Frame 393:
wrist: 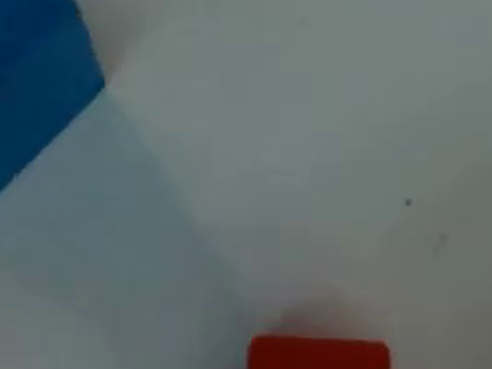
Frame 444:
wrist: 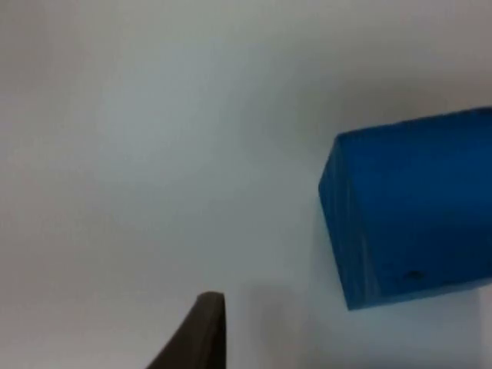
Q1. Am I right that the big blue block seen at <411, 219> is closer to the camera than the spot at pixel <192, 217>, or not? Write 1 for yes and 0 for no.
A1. 1

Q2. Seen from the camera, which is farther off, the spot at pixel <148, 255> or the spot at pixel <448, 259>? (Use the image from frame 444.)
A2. the spot at pixel <148, 255>

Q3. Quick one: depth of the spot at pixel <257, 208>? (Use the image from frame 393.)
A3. approx. 25.5 centimeters

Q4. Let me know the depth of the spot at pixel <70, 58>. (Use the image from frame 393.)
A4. approx. 23.2 centimeters

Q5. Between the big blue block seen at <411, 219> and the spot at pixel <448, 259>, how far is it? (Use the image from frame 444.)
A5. approx. 1.3 centimeters

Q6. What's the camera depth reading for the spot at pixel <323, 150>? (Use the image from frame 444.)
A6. approx. 19.1 centimeters

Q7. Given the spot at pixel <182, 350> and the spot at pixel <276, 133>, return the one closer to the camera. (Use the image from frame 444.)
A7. the spot at pixel <182, 350>

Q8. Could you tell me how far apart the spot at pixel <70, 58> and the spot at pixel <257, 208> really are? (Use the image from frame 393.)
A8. approx. 5.5 centimeters

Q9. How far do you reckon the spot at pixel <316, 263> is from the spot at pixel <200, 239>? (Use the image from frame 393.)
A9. approx. 2.7 centimeters

